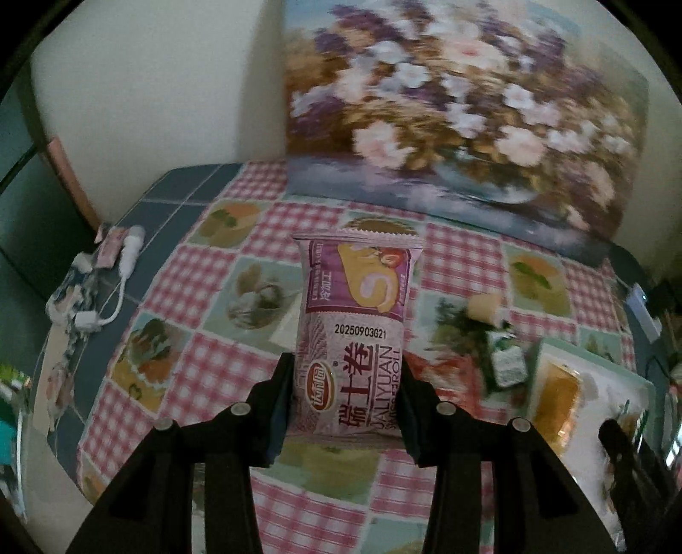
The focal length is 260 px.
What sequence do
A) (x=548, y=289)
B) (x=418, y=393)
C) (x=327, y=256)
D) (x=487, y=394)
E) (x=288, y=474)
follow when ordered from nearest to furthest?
(x=418, y=393) → (x=327, y=256) → (x=288, y=474) → (x=487, y=394) → (x=548, y=289)

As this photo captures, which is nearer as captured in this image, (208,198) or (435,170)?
(435,170)

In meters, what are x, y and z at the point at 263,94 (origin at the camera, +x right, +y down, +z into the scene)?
(-0.145, -0.380, 0.380)

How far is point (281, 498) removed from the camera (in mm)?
183

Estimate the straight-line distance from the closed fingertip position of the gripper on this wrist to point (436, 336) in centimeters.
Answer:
17.3

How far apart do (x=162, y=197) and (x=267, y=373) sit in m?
0.507

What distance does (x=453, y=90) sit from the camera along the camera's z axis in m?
0.240

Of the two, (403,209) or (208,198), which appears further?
(208,198)

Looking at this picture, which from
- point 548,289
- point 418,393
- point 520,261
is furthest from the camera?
point 520,261

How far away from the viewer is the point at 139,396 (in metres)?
0.236

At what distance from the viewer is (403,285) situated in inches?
4.21

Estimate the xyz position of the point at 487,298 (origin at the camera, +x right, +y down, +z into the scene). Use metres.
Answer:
(0.159, 0.007, 0.250)

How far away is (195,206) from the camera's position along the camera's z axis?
1.417 feet

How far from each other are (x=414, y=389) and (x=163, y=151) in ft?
2.613

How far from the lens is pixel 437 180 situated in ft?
1.096

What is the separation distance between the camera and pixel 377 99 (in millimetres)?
282

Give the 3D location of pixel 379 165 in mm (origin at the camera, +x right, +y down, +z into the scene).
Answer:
(58, -185, 348)

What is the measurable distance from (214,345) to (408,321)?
0.223 metres

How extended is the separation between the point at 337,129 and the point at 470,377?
0.360 m

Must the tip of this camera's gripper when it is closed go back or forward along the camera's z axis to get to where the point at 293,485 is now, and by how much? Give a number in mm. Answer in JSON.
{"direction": "forward", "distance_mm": 60}

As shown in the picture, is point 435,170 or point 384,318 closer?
point 384,318

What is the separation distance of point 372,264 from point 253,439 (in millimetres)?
80

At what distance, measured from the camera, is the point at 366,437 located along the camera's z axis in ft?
0.291

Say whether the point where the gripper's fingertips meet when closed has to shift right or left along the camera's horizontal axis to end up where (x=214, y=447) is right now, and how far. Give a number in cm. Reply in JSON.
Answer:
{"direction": "left", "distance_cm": 3.4}

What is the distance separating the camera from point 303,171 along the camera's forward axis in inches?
15.23

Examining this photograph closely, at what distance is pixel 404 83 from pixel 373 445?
1.251 feet

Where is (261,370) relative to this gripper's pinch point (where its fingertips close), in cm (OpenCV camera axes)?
(-8.2, 4.7, 12.7)
